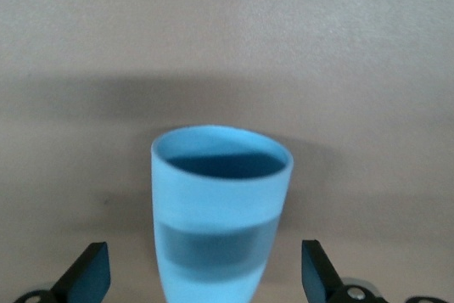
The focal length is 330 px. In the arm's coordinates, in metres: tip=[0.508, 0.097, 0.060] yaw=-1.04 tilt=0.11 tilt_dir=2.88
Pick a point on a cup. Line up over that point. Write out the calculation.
Cup: at (220, 213)
Where the gripper would land: (206, 249)
Error right in the picture ≈ 0.007 m
Error up in the picture ≈ 0.020 m
Picture right, in the arm's axes = (cos(yaw), sin(yaw)) = (cos(-1.04), sin(-1.04)) = (0.506, -0.862)
Picture up, in the arm's axes = (-sin(yaw), cos(yaw)) = (0.862, 0.506)
Move = error right × picture right + error up × picture up = 0.007 × (0.506, -0.862) + 0.020 × (0.862, 0.506) = (0.021, 0.004) m
Goal = tip + move = (0.508, 0.097) + (0.021, 0.004) = (0.529, 0.101) m
Length of the move = √(0.021² + 0.004²) = 0.021 m
Lined up already (within 0.02 m)? 0.021 ≥ 0.02, so no
